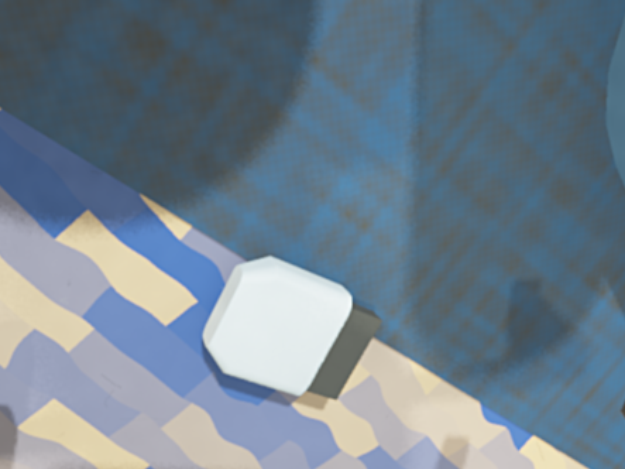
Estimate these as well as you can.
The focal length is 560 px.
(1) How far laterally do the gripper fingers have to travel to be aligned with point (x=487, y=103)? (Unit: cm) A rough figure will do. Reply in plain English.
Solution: About 4 cm to the right.
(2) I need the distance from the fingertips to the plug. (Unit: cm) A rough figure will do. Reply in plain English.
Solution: 3 cm, roughly.
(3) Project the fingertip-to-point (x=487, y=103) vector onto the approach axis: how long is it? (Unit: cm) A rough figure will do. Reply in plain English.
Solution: 6 cm more.
